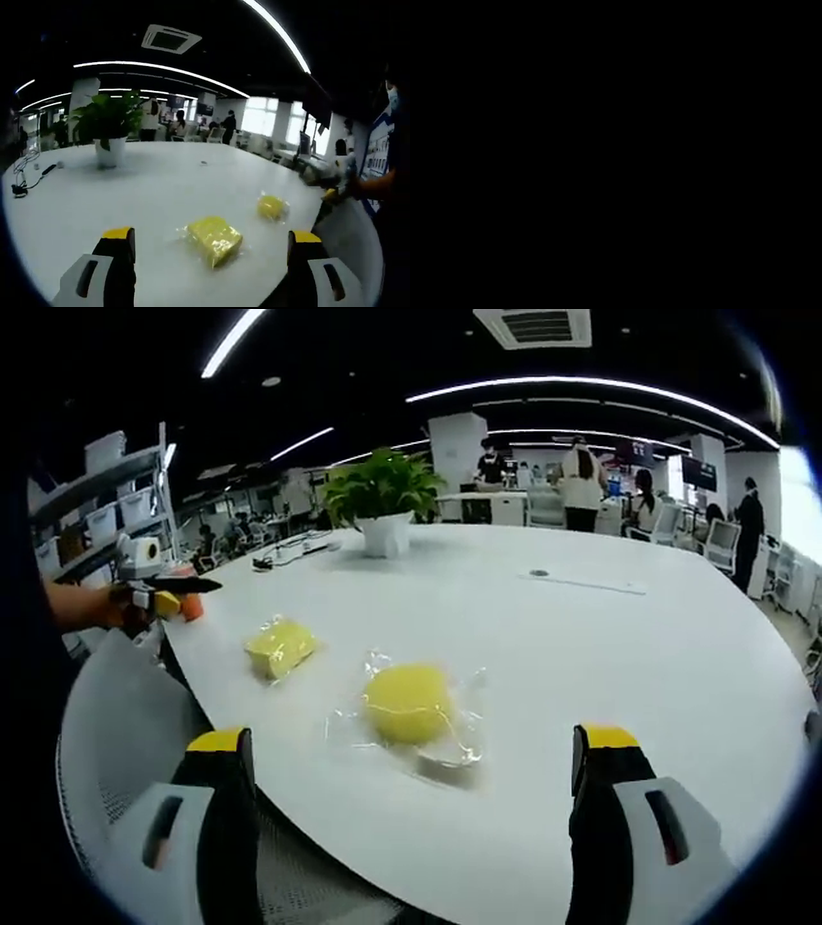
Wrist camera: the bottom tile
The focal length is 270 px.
Q1. Estimate how far from the lens the table @ 617,643 is.
A1. 297 millimeters

Q2. Checking: how far is the square block @ 280,648 from my camera right now?
A2. 334 millimeters

Q3. Say whether the round block @ 407,701 sits closer to the lens than the plant @ 378,502 does.
A3. yes

Q4. Assess if pixel 227,527 is at a larger distance from the camera than pixel 541,663.
A4. yes

